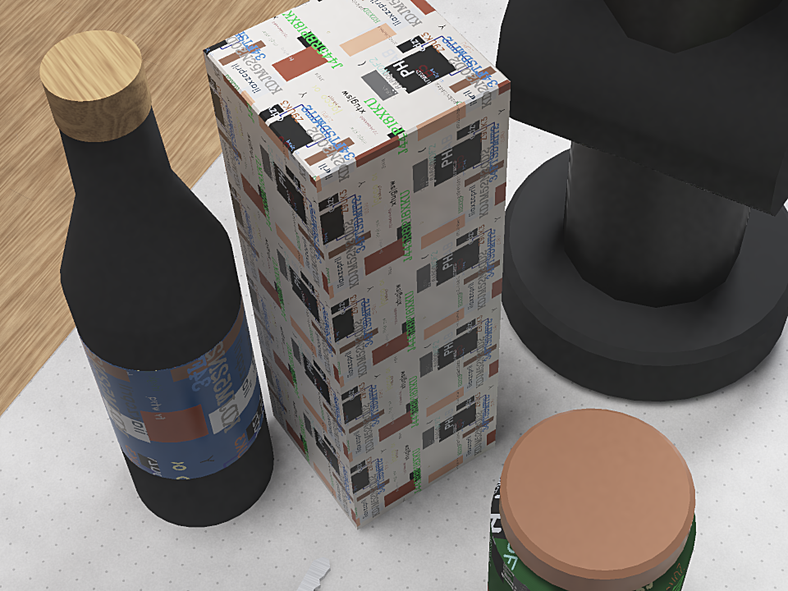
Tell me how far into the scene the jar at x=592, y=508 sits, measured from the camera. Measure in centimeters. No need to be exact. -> about 43 cm
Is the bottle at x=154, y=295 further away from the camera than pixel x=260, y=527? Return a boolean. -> false
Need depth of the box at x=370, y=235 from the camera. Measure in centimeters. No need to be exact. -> about 44 cm
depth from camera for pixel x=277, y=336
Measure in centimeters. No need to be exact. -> about 53 cm
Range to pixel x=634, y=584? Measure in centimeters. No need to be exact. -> about 42 cm
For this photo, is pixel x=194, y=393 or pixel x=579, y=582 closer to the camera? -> pixel x=579, y=582
